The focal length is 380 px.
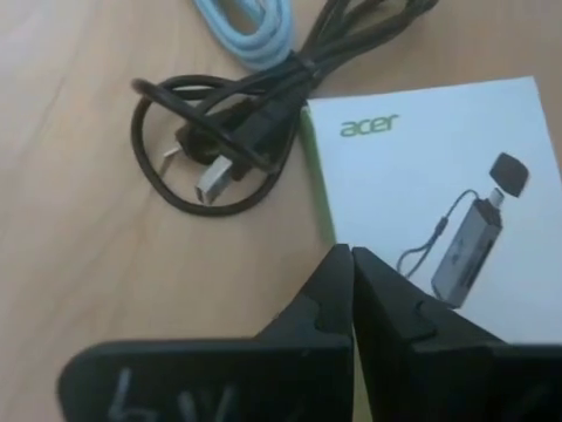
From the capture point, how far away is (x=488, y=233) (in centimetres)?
12.9

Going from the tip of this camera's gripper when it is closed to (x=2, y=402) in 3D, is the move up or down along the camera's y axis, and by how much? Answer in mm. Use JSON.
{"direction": "down", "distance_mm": 39}

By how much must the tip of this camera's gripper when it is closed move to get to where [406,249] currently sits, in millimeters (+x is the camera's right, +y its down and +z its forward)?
(22, -6, 19)

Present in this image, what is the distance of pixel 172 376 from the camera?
3.6 centimetres

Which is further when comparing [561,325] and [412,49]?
[412,49]

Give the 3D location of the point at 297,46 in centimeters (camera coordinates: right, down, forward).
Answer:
(0.7, -6.2, 14.4)

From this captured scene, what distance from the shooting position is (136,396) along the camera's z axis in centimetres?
3.8

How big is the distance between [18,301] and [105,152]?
5.4cm

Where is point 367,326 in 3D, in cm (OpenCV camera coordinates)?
(1.8, 2.4, 7.8)

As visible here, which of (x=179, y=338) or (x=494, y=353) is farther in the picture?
(x=179, y=338)

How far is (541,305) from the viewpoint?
0.415 ft

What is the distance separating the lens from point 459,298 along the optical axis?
12.6 centimetres

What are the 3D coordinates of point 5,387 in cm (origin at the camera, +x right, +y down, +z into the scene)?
(-8.3, 5.3, 12.2)

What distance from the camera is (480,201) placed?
0.131m

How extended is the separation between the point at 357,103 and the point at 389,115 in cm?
1.2

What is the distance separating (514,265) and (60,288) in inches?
6.01

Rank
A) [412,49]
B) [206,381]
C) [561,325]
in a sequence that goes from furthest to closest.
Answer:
1. [412,49]
2. [561,325]
3. [206,381]

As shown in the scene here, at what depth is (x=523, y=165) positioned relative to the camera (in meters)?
0.136

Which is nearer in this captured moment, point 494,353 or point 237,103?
point 494,353

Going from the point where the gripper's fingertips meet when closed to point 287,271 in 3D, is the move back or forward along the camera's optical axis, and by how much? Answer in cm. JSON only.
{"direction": "forward", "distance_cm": 2.3}

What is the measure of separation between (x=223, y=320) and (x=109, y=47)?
10.3 cm

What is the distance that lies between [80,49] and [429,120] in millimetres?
127

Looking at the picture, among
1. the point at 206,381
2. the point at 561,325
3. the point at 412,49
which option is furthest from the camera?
the point at 412,49

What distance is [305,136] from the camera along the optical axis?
0.137m

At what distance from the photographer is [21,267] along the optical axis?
128 mm

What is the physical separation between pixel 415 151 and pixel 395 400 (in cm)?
9.2

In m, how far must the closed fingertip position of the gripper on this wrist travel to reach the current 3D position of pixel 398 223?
0.031
